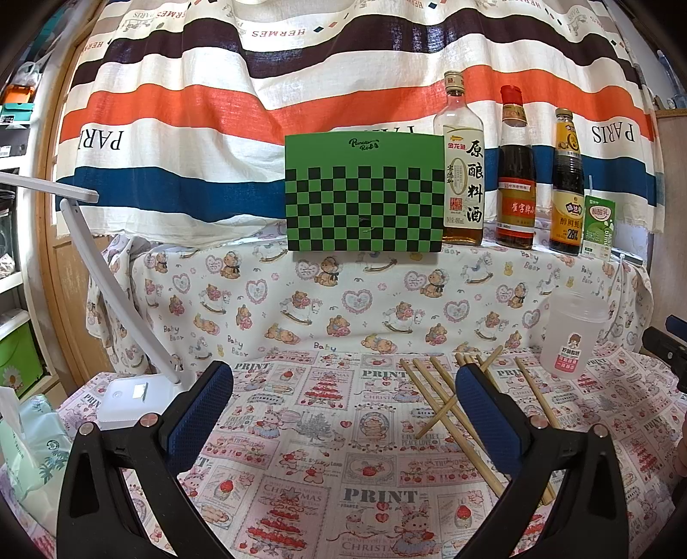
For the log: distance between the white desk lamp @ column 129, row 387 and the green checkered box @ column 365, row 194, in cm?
35.0 centimetres.

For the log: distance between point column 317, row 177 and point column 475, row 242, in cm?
22.4 centimetres.

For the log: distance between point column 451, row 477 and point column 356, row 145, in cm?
31.9 centimetres.

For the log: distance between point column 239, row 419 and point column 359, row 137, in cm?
31.2 centimetres.

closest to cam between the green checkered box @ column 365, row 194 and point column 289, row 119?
The green checkered box @ column 365, row 194.

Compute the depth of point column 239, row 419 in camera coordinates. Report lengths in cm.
22.5 centimetres.

